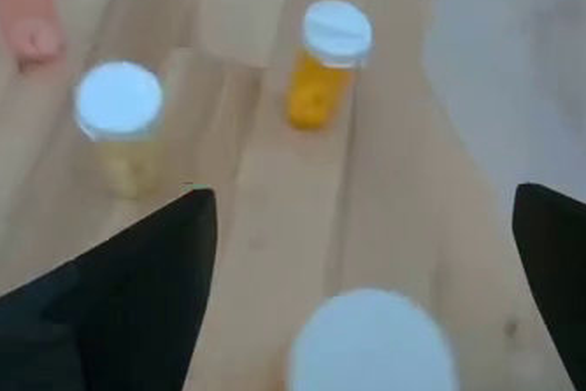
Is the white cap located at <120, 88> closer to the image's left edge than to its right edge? Yes.
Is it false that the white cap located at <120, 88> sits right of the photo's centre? Yes.
